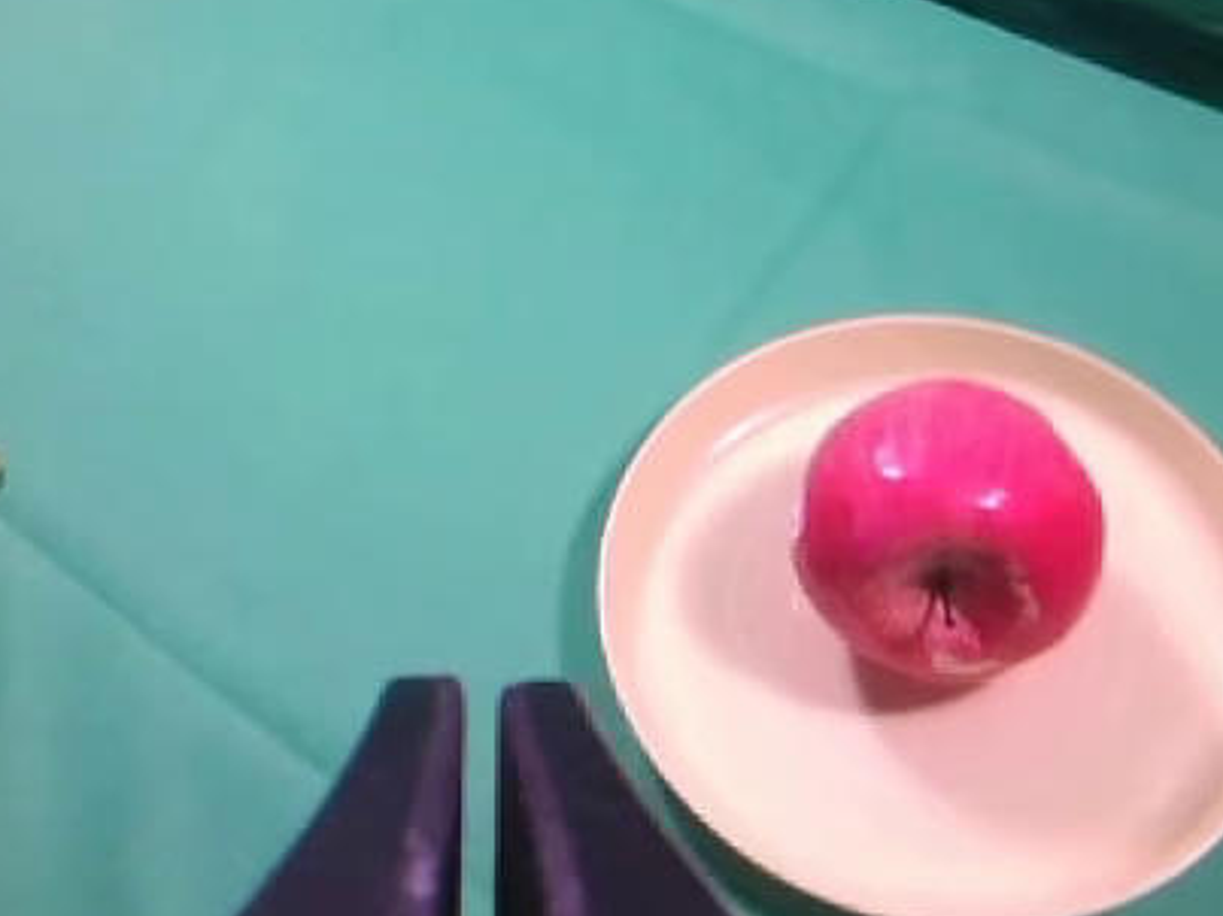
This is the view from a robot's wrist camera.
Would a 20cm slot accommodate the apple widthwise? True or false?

True.

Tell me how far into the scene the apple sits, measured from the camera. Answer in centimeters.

About 37.2cm.

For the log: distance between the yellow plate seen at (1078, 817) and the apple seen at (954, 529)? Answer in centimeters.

About 9.3cm.

